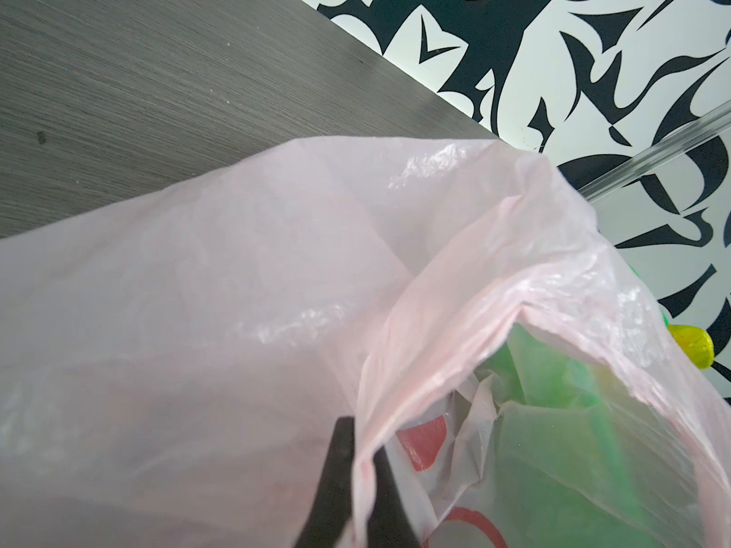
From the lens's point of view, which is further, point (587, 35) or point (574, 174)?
point (574, 174)

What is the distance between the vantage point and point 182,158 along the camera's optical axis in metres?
0.22

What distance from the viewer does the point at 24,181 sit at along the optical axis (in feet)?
0.52

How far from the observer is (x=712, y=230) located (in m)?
0.64

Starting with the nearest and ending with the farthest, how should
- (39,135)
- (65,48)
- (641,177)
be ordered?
(39,135) → (65,48) → (641,177)

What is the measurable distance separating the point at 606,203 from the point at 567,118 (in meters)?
0.29

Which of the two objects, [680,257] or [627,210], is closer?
[680,257]

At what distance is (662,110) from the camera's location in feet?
2.10

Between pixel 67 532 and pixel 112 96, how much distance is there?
0.24m

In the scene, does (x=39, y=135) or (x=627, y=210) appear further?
(x=627, y=210)

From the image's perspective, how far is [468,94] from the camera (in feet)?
1.86

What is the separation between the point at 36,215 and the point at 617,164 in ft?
3.34

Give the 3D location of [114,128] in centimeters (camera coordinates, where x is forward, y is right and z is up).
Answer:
(19.7, -17.0, 9.3)

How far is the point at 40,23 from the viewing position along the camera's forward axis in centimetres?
19.3

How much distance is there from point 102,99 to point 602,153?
91.6 centimetres

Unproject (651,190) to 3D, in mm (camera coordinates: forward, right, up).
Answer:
(731, 660, 183)

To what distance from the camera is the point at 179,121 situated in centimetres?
22.6

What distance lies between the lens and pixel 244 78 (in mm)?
282

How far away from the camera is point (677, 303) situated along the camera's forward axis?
26.23 inches

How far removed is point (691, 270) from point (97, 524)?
94.8 cm

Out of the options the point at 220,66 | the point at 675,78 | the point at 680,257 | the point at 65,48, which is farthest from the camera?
the point at 680,257

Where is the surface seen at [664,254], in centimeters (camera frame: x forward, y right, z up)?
(69.5, 65.0, 4.0)
